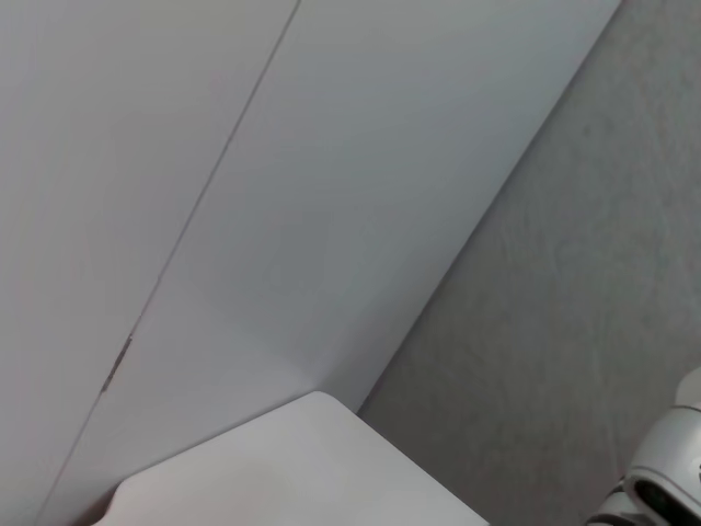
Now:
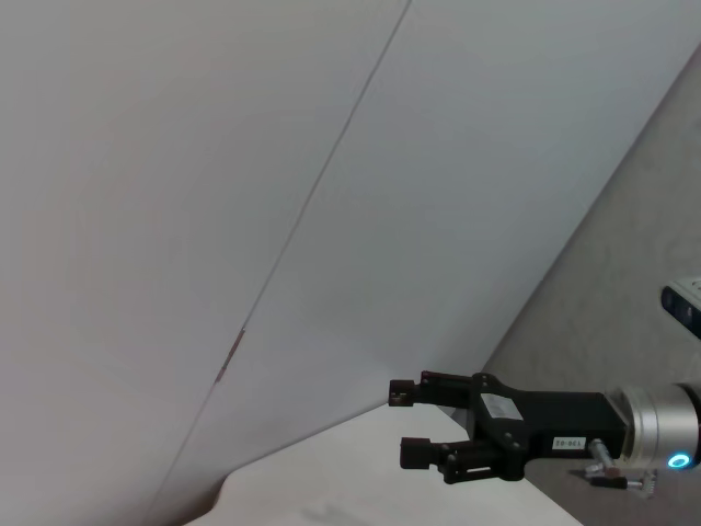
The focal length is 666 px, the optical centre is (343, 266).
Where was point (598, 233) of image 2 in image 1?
[498, 232]
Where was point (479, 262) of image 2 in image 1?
[381, 262]
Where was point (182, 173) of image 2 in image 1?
[50, 183]
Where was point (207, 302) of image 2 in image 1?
[87, 313]
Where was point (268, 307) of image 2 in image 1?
[157, 314]
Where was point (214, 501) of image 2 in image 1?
[104, 512]
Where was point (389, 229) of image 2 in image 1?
[285, 233]
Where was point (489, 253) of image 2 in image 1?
[391, 253]
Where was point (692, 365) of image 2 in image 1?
[583, 357]
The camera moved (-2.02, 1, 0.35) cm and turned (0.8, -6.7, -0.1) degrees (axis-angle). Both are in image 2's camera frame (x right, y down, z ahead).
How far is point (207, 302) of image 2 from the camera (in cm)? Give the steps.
Same point in image 1: (87, 313)
Lens distortion: small
Without the rotation = (87, 313) rotated by (-0.8, 6.7, 0.1) degrees = (173, 320)
Parallax in x = 173 - 207 = -34 px
Pixels from centre = 173 - 343 = -170 px
Depth = (focal length * move right - pixels from centre * move ahead) / parallax = (666 * (-2.02) - (-170) * 0.35) / (-34) = (-1345.32 - (-59.5)) / (-34) = -1285.82 / (-34) = 37.8 cm
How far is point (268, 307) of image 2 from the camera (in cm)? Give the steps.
Same point in image 1: (157, 314)
Lens distortion: small
Without the rotation = (157, 314) rotated by (-0.8, 6.7, 0.1) degrees = (238, 322)
Parallax in x = 238 - 268 = -30 px
Pixels from centre = 238 - 343 = -105 px
Depth = (focal length * move right - pixels from centre * move ahead) / parallax = (666 * (-2.02) - (-105) * 0.35) / (-30) = (-1345.32 - (-36.75)) / (-30) = -1308.57 / (-30) = 43.6 cm
